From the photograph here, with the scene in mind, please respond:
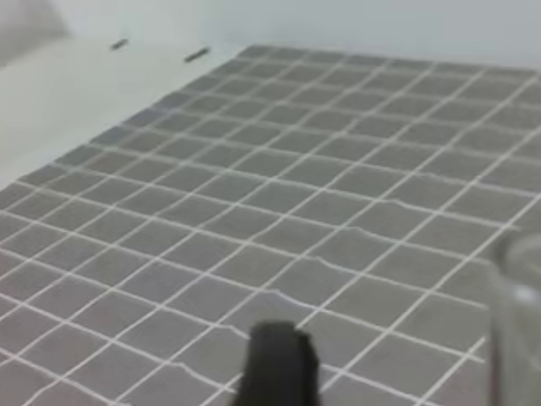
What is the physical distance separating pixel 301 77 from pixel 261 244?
29.9cm

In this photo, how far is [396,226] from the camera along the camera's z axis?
0.64 meters

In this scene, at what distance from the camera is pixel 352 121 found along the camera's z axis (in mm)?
802

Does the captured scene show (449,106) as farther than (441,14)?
No

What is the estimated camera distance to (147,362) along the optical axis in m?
0.56

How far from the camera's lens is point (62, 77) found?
3.567 feet

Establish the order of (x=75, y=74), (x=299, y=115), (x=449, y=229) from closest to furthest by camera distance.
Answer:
(x=449, y=229), (x=299, y=115), (x=75, y=74)

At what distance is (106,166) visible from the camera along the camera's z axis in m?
0.83

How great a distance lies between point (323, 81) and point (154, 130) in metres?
0.15

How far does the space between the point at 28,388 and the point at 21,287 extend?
0.393 ft

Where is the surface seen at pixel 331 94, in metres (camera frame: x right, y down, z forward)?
(0.051, -0.090, 0.865)

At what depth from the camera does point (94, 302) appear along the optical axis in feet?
2.08

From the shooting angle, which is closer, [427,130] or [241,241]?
[241,241]

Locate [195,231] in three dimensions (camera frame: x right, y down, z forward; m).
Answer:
(-0.050, 0.019, 0.693)

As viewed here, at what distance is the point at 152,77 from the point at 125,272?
0.40 metres

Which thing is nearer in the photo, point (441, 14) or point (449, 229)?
point (449, 229)

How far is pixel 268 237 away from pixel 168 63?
1.401 feet

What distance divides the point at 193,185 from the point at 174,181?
19 millimetres

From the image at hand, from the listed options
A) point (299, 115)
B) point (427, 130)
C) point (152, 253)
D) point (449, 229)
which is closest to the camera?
point (449, 229)

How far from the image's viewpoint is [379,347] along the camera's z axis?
533 mm

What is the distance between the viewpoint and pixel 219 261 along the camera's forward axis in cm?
64.6

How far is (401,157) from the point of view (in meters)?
0.73

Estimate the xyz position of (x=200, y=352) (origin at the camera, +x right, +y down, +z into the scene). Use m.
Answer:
(-0.038, 0.081, 0.561)
